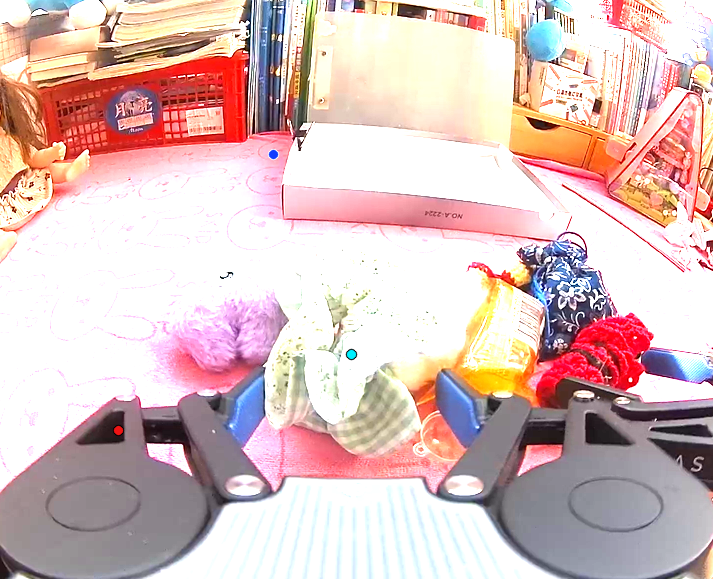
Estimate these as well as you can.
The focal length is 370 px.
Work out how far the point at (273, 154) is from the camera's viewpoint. It's about 50.6 centimetres away.
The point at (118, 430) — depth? About 7.8 centimetres from the camera.
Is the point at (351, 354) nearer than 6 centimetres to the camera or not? No.
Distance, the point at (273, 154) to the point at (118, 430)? It's about 49.1 centimetres.
